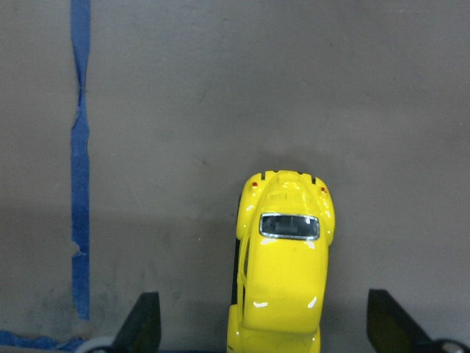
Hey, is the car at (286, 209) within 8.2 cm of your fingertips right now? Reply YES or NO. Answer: YES
